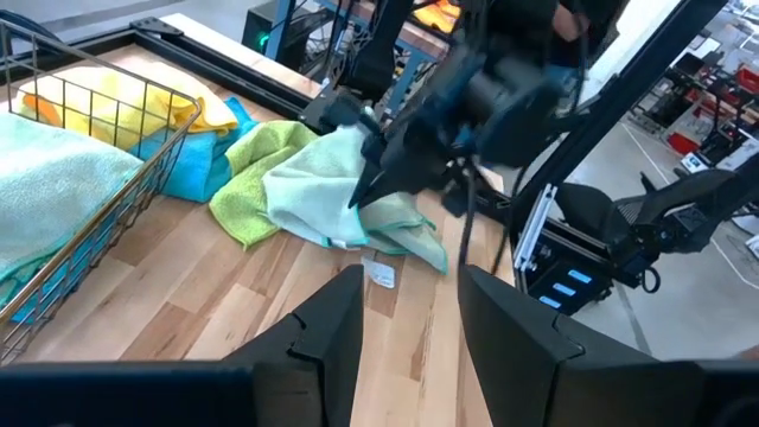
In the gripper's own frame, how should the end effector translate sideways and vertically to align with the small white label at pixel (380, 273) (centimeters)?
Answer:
Left 1.4 centimeters, down 18.4 centimeters.
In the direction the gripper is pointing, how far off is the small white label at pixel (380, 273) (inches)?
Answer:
13.7 inches.
